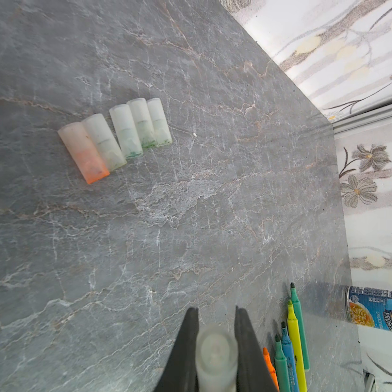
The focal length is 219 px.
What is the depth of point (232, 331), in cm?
23.7
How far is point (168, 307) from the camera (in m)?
0.184
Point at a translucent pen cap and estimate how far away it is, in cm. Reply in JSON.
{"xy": [216, 350], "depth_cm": 6.9}
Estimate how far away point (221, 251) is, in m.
0.242
